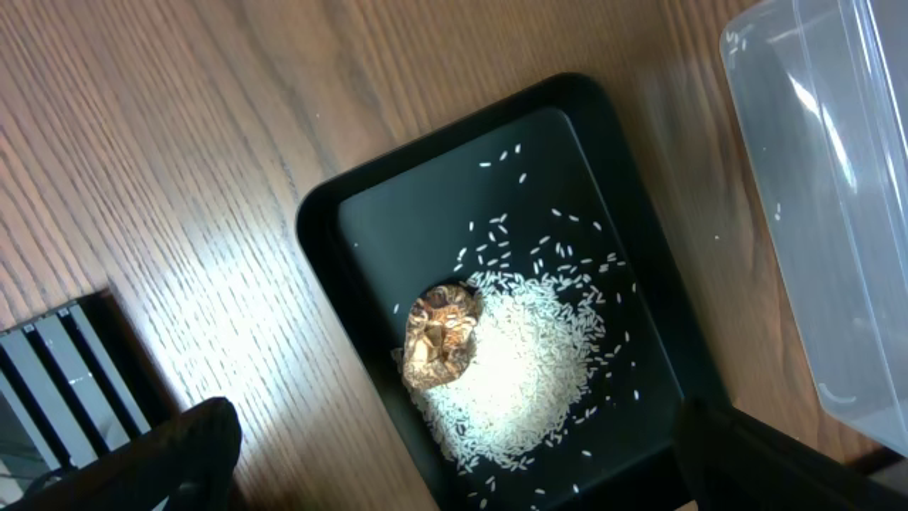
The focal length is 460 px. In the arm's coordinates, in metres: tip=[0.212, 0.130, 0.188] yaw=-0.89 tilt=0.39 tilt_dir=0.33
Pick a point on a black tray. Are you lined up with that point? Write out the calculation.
Black tray: at (386, 217)
Spot straight below the gripper: (411, 281)
Error right in the image ≈ -0.015 m
Error up in the image ≈ 0.039 m
Image right, in the arm's axes = (cos(yaw), sin(yaw)) = (cos(-0.89), sin(-0.89)) = (0.629, -0.777)
Image up, in the arm's axes = (-sin(yaw), cos(yaw)) = (0.777, 0.629)
Move = error right × image right + error up × image up = -0.015 × (0.629, -0.777) + 0.039 × (0.777, 0.629) = (0.021, 0.036) m
Target = tip + move = (0.212, 0.130) + (0.021, 0.036) = (0.233, 0.166) m
Distance to move = √(0.021² + 0.036²) = 0.042 m
Lined up (within 0.02 m)? 0.042 ≥ 0.02, so no
